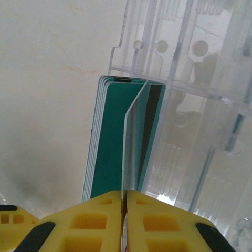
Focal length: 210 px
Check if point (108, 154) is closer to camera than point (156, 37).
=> Yes.
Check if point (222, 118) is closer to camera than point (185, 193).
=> Yes.
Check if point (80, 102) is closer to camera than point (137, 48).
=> No.
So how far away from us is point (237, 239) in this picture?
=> Point (237, 239) sits about 15.9 cm away.
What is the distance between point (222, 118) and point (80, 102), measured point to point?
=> It's about 11.8 cm.
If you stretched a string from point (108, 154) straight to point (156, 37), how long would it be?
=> Best guess: 9.4 cm.
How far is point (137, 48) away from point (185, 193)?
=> Somewhere around 12.1 cm.
